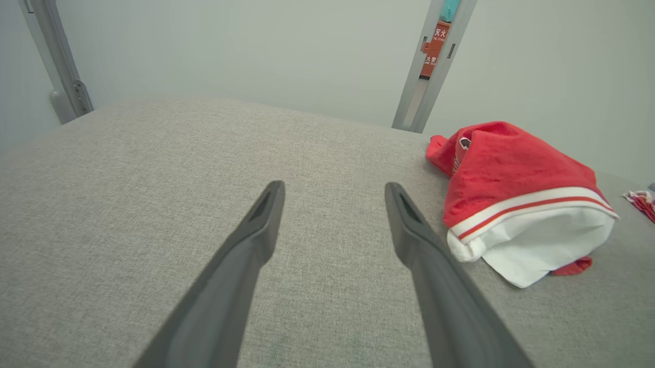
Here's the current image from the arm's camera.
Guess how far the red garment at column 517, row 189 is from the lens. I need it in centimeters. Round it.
Measured from the camera, the red garment at column 517, row 189 is 21 cm away.

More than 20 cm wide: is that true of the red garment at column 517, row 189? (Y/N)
N

